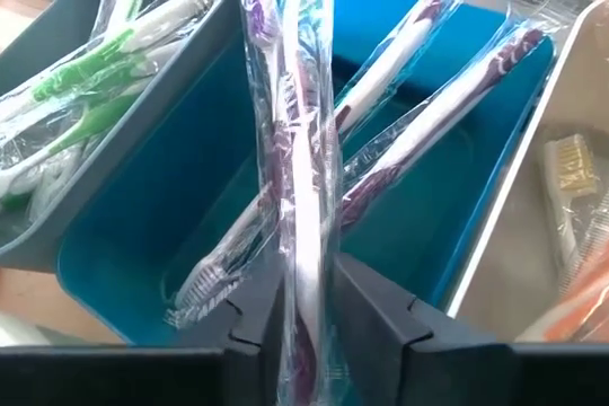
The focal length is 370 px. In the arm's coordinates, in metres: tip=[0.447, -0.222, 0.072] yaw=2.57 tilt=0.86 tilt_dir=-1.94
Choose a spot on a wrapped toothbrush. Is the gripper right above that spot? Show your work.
Wrapped toothbrush: pixel (298, 169)
Spot straight below the gripper: (313, 264)
Gap right in the picture ≈ -0.003 m
Gap up in the picture ≈ 0.029 m
Picture right, in the arm's axes = (cos(yaw), sin(yaw)) = (cos(2.57), sin(2.57)) = (-0.841, 0.541)
Picture up, in the arm's axes = (-sin(yaw), cos(yaw)) = (-0.541, -0.841)
Move = gap right × picture right + gap up × picture up = -0.003 × (-0.841, 0.541) + 0.029 × (-0.541, -0.841) = (-0.013, -0.026) m
New position = tip + move = (0.447, -0.222) + (-0.013, -0.026) = (0.434, -0.248) m
Length of the move = √((-0.013)² + (-0.026)²) = 0.029 m
Lined up (within 0.02 m)? 0.029 ≥ 0.02, so no
